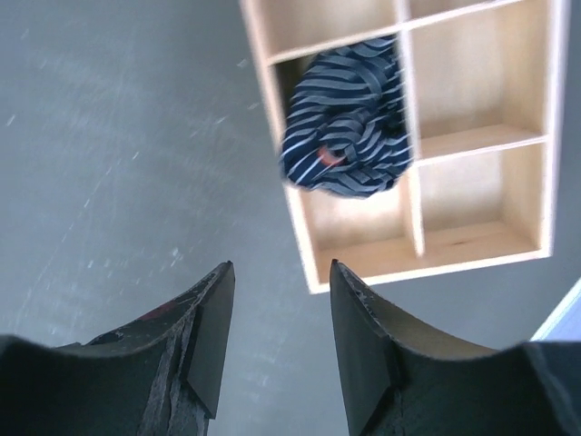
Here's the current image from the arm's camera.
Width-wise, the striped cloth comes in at 68 millimeters.
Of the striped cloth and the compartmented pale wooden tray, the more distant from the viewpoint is the compartmented pale wooden tray.
